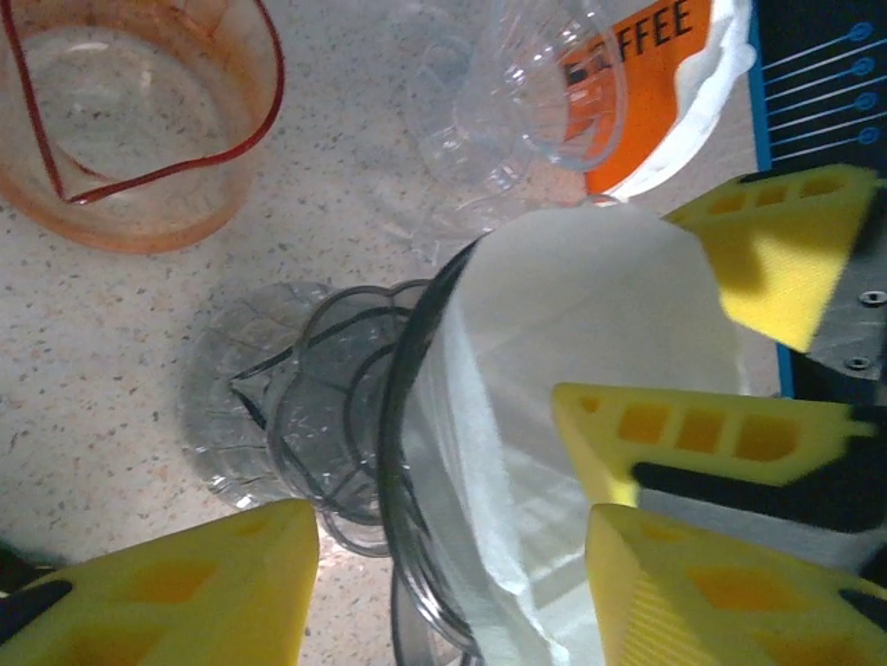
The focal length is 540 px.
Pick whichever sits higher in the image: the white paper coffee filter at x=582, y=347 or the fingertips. the white paper coffee filter at x=582, y=347
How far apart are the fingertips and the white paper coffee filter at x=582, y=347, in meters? 0.061
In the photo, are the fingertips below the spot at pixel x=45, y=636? no
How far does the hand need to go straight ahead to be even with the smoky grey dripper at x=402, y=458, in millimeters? 16
